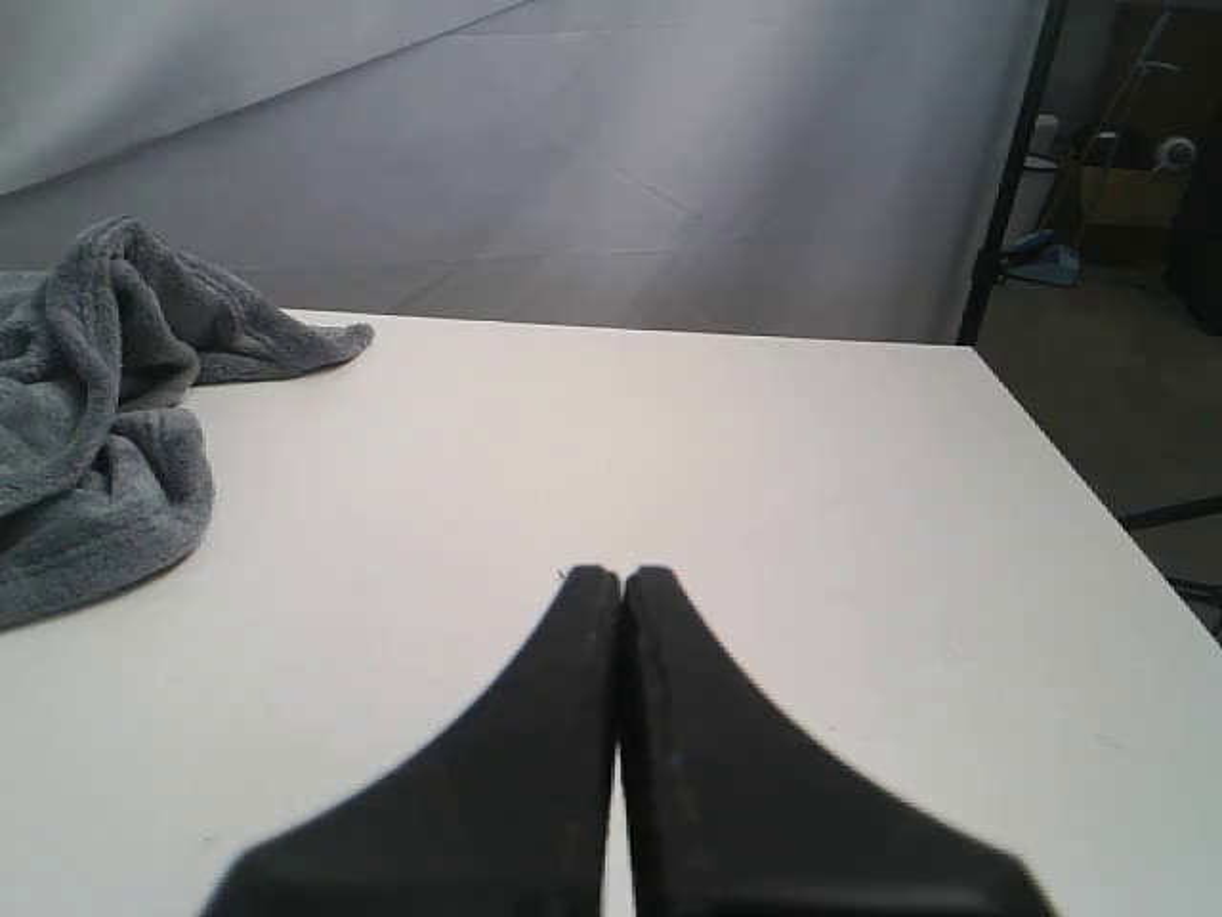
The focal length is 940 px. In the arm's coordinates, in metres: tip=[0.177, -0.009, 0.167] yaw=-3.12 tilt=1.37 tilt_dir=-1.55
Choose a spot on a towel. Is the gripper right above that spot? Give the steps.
Towel: at (107, 335)
Going straight down, the gripper lands: below the picture
Gap right in the picture: about -0.214 m
Gap up in the picture: about 0.289 m
Picture right, in the arm's axes = (cos(yaw), sin(yaw)) = (cos(-3.12), sin(-3.12)) = (-1.000, -0.022)
Picture up, in the arm's axes = (-sin(yaw), cos(yaw)) = (0.022, -1.000)
Move = gap right * picture right + gap up * picture up = -0.214 * (-1.000, -0.022) + 0.289 * (0.022, -1.000) = (0.220, -0.284) m
Goal = tip + move = (0.177, -0.009) + (0.220, -0.284) = (0.397, -0.293) m
Distance to move = sqrt(0.220^2 + (-0.284)^2) = 0.359 m
Lined up (within 0.02 m)? 0.359 >= 0.02, so no
